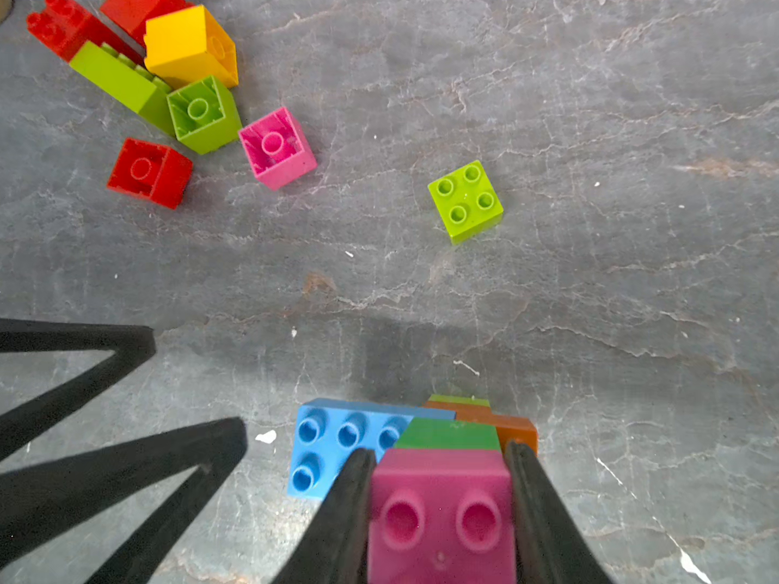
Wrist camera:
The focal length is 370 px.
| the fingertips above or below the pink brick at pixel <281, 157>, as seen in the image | Below |
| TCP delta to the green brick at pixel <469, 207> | Right 0.015 metres, up 0.022 metres and forward 0.126 metres |
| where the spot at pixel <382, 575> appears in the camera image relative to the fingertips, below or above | Below |
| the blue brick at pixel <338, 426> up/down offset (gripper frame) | Down 0.032 metres |
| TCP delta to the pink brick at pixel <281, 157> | Left 0.095 metres, up 0.041 metres and forward 0.155 metres |
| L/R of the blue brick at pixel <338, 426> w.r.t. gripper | Left |
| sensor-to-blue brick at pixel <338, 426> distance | 0.143 metres |
